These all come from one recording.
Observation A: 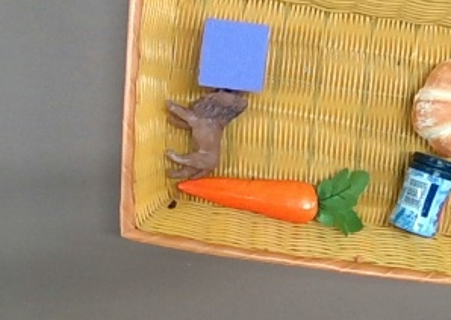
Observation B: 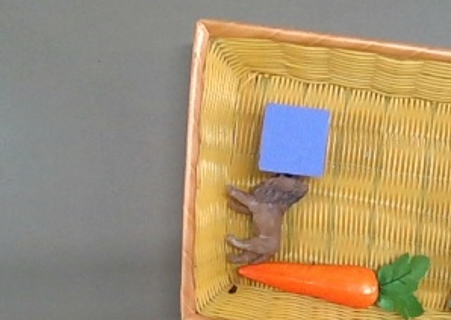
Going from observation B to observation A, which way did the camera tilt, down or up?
Down.
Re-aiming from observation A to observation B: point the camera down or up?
Up.
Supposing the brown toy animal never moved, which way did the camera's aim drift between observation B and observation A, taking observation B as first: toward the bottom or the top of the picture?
The bottom.
